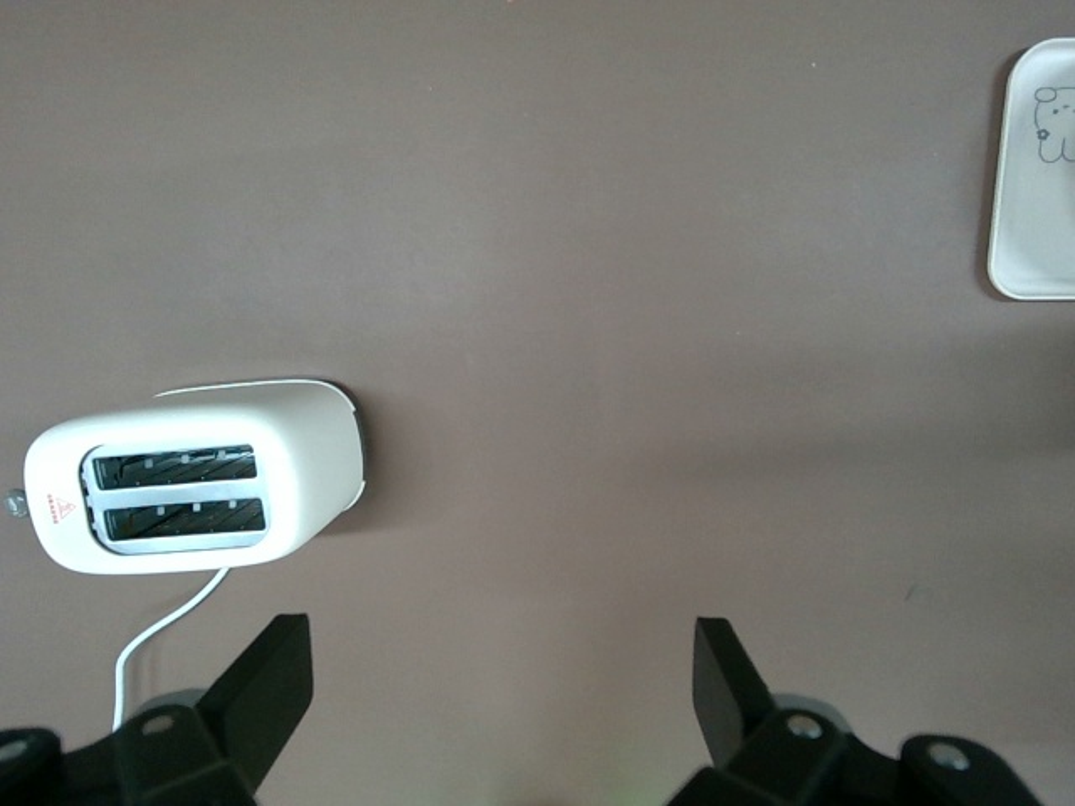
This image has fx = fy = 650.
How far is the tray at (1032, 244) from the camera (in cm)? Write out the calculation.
True size ≈ 21.7 cm
Edge pixels: (1031, 47), (1031, 299)
Size in pixels = 299 − 47 = 252 px
Depth = focal length × true size / size in pixels = 650 × 21.7 / 252 = 56.0 cm
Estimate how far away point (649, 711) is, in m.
0.684
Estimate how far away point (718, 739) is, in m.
0.127
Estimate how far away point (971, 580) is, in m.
0.647
